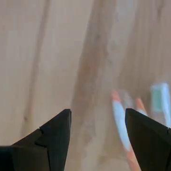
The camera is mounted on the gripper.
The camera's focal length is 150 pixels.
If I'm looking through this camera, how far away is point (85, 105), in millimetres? 175 mm.
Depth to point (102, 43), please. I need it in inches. 6.5 in.
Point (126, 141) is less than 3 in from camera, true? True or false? False.
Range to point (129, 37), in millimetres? 169 mm.
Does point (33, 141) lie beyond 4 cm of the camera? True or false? True.
